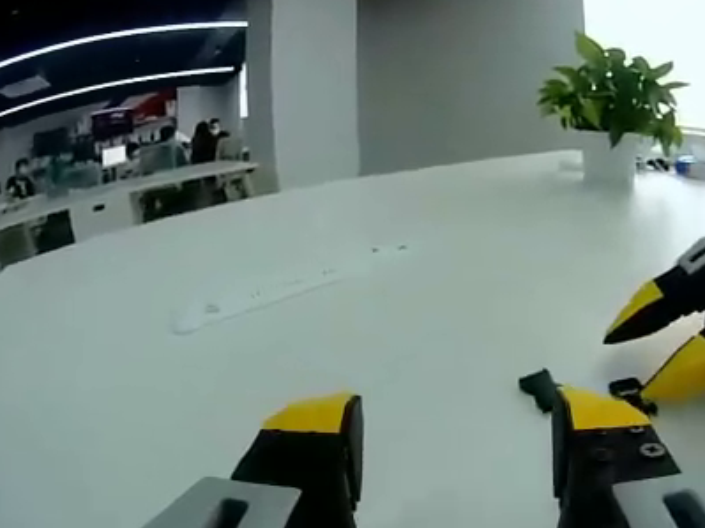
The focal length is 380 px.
the plant seen at (615, 98) z distance from camera = 575 mm
the surface at (513, 166) z distance from camera = 1004 mm
the surface at (424, 66) z distance from camera = 2708 mm
